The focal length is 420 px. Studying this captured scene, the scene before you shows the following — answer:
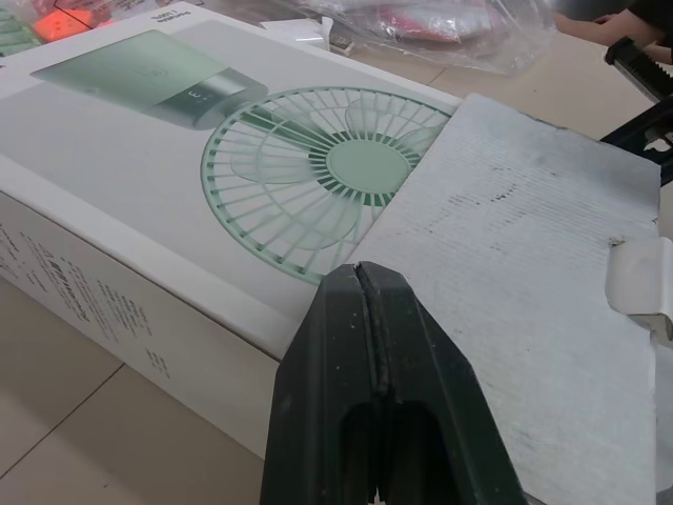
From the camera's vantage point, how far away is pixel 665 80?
0.187 m

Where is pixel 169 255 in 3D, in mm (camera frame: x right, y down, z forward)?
(-44, 2, 109)

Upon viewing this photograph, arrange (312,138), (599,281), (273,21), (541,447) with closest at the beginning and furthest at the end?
(541,447)
(599,281)
(312,138)
(273,21)

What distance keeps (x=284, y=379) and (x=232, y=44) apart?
0.182m

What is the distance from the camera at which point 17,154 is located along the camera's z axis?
0.129 meters

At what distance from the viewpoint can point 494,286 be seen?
0.370 feet

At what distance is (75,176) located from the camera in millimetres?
125

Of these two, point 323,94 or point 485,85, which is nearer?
point 323,94

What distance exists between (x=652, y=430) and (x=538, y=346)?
2.8cm

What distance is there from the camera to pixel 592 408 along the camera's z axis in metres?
0.093

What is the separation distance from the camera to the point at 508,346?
10.1 centimetres

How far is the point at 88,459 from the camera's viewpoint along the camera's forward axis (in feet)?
0.480

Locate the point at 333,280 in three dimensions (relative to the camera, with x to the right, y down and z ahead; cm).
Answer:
(0.0, 0.7, 9.2)

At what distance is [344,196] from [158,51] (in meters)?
0.116

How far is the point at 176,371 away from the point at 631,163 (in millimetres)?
193

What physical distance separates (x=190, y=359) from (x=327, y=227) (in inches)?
2.33

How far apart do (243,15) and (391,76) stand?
265mm

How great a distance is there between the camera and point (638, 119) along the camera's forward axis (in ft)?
0.602

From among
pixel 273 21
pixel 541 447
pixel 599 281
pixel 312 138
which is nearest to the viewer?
pixel 541 447

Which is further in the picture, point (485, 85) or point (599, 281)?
point (485, 85)

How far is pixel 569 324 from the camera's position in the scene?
10.7 centimetres

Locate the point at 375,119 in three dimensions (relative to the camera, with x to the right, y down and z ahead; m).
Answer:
(0.017, -0.053, 0.169)

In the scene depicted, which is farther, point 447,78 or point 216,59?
point 447,78
